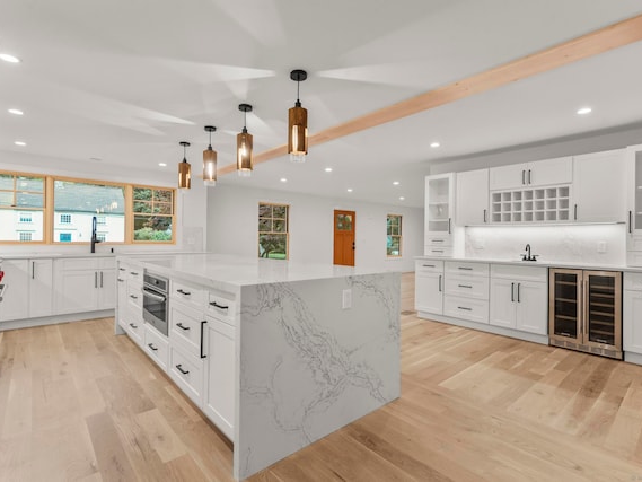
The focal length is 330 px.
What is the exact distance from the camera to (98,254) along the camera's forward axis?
5006 mm

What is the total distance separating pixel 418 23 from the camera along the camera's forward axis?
1.86 metres

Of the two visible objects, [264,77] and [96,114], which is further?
[96,114]

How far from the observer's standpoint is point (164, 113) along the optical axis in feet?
10.9

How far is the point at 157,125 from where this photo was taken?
368 cm

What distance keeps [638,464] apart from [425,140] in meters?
3.33

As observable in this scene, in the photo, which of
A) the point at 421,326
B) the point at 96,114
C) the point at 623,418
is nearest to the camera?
the point at 623,418

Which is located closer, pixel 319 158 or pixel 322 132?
pixel 322 132

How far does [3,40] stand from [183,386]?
243cm

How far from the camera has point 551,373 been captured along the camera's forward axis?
2.91 meters

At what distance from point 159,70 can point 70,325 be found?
386 centimetres

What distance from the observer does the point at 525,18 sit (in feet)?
5.92

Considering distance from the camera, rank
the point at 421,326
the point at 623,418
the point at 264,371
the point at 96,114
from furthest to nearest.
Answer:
the point at 421,326
the point at 96,114
the point at 623,418
the point at 264,371

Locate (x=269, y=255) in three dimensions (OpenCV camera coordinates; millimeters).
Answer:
(-1324, 378, 8648)

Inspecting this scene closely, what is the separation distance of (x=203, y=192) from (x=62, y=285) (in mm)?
2707

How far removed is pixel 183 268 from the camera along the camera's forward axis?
2.46m

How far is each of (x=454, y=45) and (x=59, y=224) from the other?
5785 mm

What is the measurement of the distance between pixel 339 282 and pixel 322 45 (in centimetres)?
149

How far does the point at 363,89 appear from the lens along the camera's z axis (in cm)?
270

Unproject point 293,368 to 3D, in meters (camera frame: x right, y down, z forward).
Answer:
(-0.15, 0.71, 1.85)

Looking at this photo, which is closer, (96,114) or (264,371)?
(264,371)

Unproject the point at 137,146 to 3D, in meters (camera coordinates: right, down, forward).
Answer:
(-2.40, -1.24, 4.44)

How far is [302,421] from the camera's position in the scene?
1.89 meters
